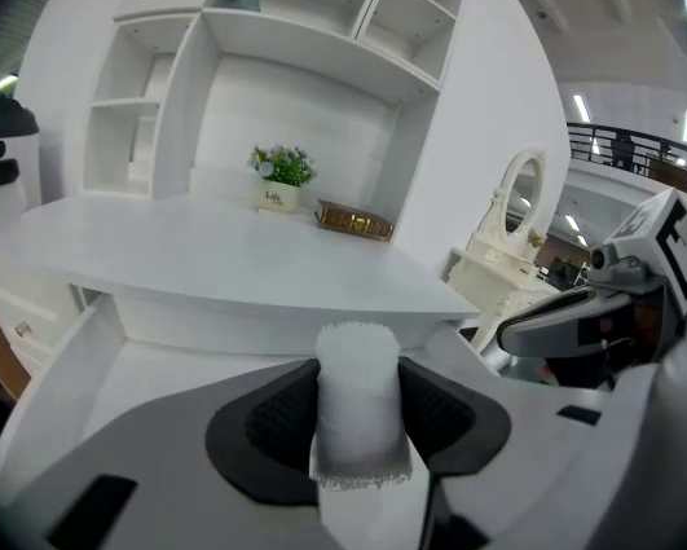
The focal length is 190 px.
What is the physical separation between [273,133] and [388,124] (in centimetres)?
43.4

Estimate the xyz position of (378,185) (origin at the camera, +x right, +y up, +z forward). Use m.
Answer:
(0.134, 0.350, 0.709)

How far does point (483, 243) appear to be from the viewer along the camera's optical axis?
95.8 centimetres

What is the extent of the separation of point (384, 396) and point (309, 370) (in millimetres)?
38

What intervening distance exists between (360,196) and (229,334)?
0.677m

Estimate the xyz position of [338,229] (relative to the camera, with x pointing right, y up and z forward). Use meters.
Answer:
(-0.015, 0.124, 0.525)

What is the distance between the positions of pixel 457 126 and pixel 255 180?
91.1 centimetres

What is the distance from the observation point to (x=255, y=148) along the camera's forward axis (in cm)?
42.3

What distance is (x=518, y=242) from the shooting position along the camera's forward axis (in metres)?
1.135

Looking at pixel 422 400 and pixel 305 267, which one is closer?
pixel 422 400

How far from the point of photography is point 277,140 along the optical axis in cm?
57.4

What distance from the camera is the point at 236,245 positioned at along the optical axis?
0.298 m

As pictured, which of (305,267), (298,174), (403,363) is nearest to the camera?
(403,363)

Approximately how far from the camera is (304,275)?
275mm

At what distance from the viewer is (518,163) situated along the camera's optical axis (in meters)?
0.824

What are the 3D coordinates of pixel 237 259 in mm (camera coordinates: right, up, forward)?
(-151, 21, 262)

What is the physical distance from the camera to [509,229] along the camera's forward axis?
3.761 feet

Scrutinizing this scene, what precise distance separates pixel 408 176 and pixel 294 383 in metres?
0.626

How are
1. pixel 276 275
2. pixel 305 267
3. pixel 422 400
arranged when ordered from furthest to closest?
pixel 305 267, pixel 276 275, pixel 422 400

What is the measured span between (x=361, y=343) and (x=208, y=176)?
759 mm

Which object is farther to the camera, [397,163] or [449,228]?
[449,228]

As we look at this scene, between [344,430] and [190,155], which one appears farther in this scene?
[190,155]

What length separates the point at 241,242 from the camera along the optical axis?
1.019ft
